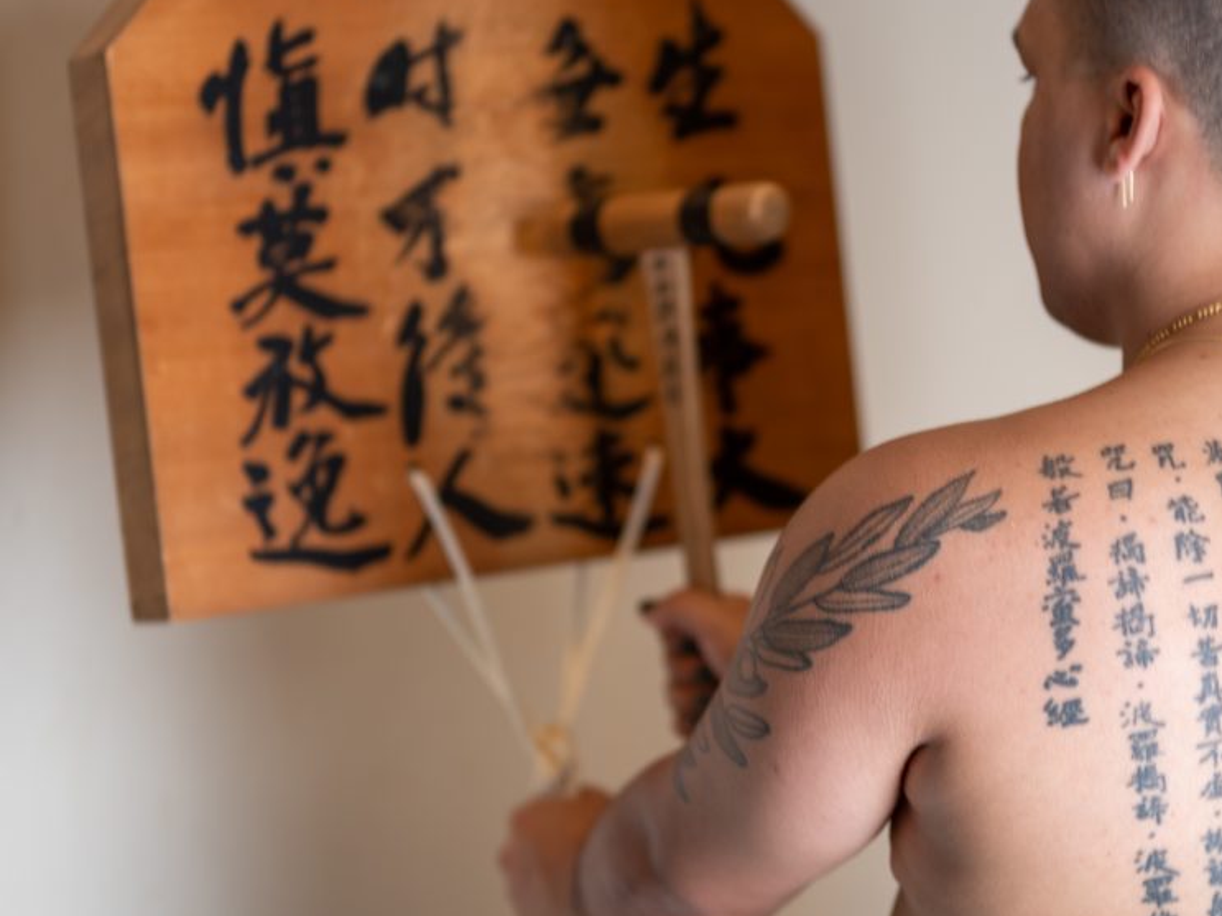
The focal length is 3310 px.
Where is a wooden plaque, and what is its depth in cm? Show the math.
Location: (415, 214)
Opposite edges: (112, 382), (813, 51)
Apparent span = sqrt((813 - 112)^2 + (382 - 51)^2) = 775 px
Physical span: about 45.6 cm
Depth = focal length * physical span / apparent span = 3310 * 45.6 / 775 = 194.8 cm
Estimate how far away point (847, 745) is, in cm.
155.1
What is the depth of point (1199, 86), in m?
1.574
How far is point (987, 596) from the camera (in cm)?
152.6
